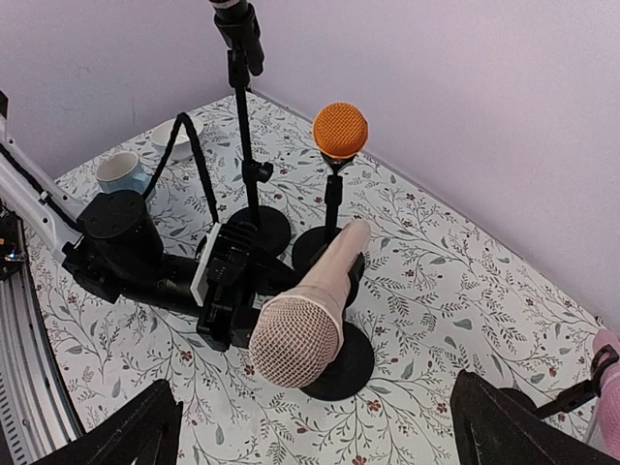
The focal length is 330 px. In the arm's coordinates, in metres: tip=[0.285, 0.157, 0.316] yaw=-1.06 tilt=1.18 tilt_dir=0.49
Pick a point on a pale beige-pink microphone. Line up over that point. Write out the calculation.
Pale beige-pink microphone: at (295, 341)
Going straight down, the gripper lands at: (305, 455)
Error right in the picture ≈ -0.006 m
Error up in the picture ≈ 0.040 m
Picture right, in the arm's axes = (cos(yaw), sin(yaw)) = (cos(-1.06), sin(-1.06)) = (0.489, -0.872)
Picture up, in the arm's axes = (-sin(yaw), cos(yaw)) = (0.872, 0.489)
Move = error right · picture right + error up · picture up = -0.006 · (0.489, -0.872) + 0.040 · (0.872, 0.489) = (0.032, 0.025) m
Goal = tip + move = (0.285, 0.157) + (0.032, 0.025) = (0.317, 0.182) m
Length of the move = √(0.032² + 0.025²) = 0.041 m
Already lined up (within 0.02 m)? 0.041 ≥ 0.02, so no
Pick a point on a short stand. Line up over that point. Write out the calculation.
Short stand: at (347, 373)
Going straight down, the gripper lands at: (305, 455)
Error right in the picture ≈ 0.053 m
Error up in the picture ≈ 0.100 m
Picture right, in the arm's axes = (cos(yaw), sin(yaw)) = (cos(-1.06), sin(-1.06)) = (0.489, -0.872)
Picture up, in the arm's axes = (-sin(yaw), cos(yaw)) = (0.872, 0.489)
Move = error right · picture right + error up · picture up = 0.053 · (0.489, -0.872) + 0.100 · (0.872, 0.489) = (0.113, 0.003) m
Goal = tip + move = (0.285, 0.157) + (0.113, 0.003) = (0.398, 0.160) m
Length of the move = √(0.113² + 0.003²) = 0.113 m
Already lined up (within 0.02 m)? 0.113 ≥ 0.02, so no
